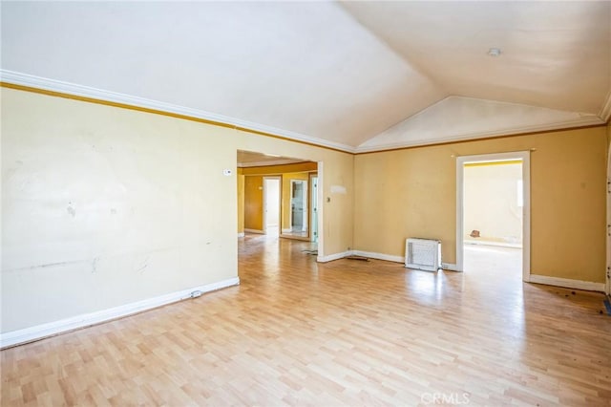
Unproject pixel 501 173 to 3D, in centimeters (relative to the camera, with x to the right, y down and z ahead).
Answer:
(614, -94, 931)

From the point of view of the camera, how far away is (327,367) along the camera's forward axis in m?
2.39

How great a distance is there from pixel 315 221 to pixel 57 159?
22.6 ft

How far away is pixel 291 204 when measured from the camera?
1085 centimetres

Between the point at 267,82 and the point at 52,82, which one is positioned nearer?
the point at 52,82

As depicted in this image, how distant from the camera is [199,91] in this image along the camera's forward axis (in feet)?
12.1

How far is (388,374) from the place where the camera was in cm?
229

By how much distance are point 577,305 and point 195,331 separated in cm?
468

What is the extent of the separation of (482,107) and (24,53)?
620cm

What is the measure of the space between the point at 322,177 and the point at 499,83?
334cm

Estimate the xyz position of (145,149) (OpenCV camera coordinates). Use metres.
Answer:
(-1.95, -0.66, 3.62)

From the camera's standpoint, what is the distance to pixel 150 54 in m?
3.01

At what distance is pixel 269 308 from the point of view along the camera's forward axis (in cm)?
368

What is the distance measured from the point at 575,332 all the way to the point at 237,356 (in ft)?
11.1

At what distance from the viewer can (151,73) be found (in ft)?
10.6

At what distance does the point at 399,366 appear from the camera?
2.40 m

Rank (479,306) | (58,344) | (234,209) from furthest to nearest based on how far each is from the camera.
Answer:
(234,209)
(479,306)
(58,344)

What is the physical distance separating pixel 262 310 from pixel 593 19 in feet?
13.0

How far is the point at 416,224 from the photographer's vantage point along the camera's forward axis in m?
6.13

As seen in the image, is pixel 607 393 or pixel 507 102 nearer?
pixel 607 393

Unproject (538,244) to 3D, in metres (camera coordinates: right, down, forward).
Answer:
(3.77, 0.66, 4.81)

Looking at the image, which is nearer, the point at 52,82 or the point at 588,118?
the point at 52,82

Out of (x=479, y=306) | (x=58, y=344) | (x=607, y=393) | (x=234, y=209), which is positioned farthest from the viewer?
(x=234, y=209)
